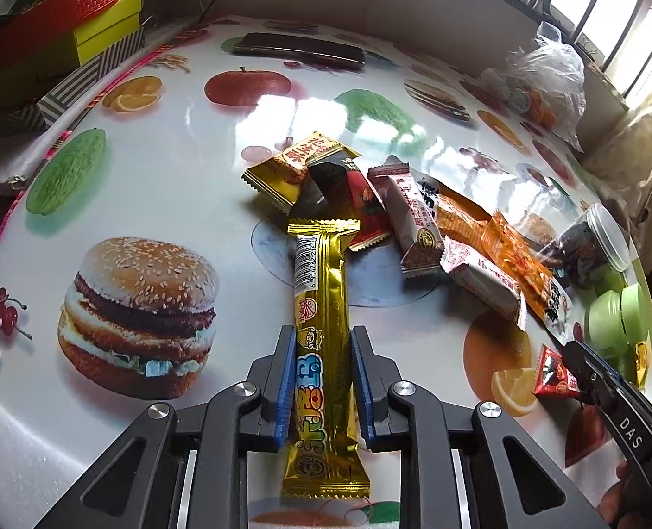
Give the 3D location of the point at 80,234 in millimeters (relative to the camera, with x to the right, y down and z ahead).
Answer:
(-148, -18, 124)

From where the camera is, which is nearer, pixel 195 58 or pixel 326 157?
pixel 326 157

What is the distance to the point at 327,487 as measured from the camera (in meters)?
0.086

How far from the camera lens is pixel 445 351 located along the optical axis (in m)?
0.140

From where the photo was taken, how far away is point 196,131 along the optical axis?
0.179 m

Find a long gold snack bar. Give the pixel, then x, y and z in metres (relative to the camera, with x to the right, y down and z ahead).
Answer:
[322, 323], at (-0.001, 0.023, 0.112)

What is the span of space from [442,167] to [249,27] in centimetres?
37.6

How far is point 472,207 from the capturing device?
0.186m

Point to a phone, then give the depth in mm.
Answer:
(298, 46), 274 mm

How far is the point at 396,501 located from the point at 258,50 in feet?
1.371

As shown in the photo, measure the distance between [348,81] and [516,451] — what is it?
0.323 metres

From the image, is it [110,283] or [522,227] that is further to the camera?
[522,227]

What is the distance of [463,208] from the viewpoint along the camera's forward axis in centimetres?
18.7

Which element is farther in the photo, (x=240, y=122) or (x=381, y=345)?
(x=240, y=122)

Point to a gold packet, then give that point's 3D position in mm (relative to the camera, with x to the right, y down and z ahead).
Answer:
(294, 168), at (-18, -53, 151)

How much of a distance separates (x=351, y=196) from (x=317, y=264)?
5.0 cm

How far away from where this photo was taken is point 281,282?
0.459 feet

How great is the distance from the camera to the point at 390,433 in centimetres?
6.5

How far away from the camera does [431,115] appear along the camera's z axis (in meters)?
0.261

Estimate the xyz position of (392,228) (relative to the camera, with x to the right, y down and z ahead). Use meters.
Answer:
(0.040, -0.021, 0.167)
